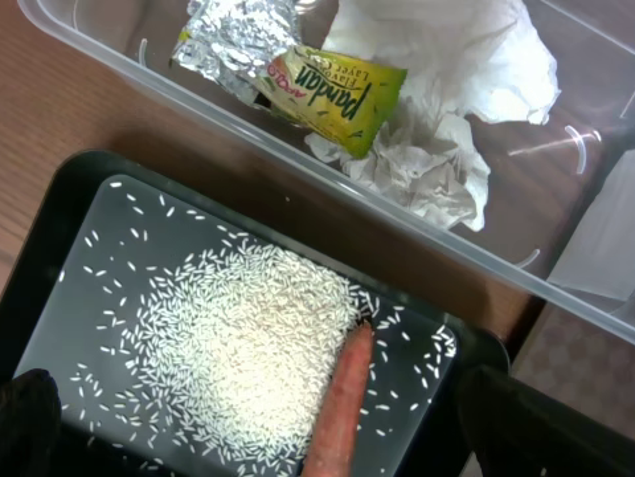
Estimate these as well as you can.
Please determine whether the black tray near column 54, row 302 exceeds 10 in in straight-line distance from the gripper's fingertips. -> Nope.
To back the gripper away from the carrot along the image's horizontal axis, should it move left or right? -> left
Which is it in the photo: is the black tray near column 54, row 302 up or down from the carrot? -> up
